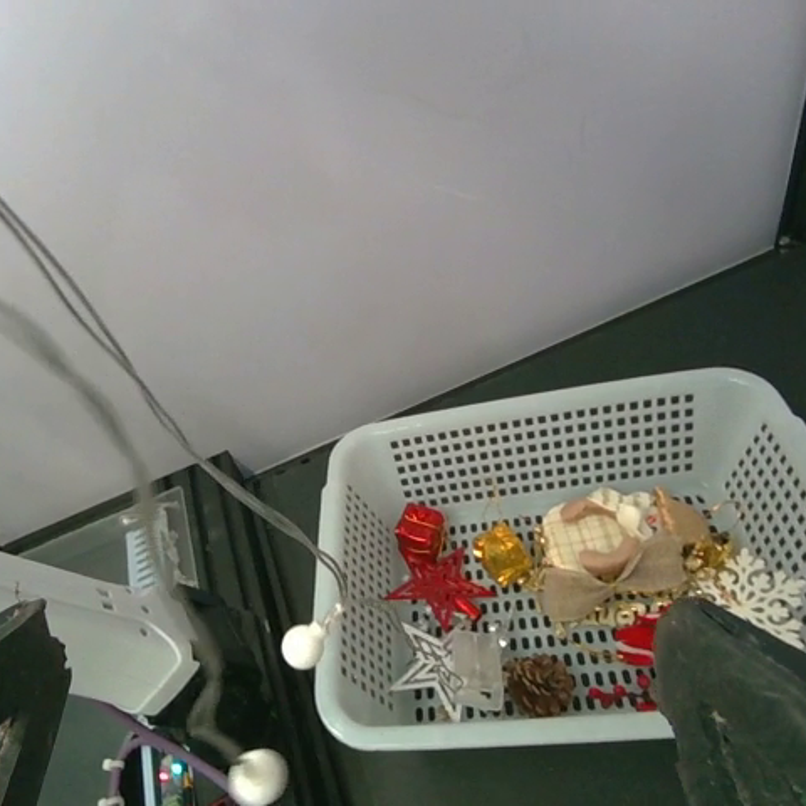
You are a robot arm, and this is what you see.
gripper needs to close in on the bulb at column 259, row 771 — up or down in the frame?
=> Down.
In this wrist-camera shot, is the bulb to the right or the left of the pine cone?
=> Left.
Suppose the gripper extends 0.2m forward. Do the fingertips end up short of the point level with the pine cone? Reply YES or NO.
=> YES.
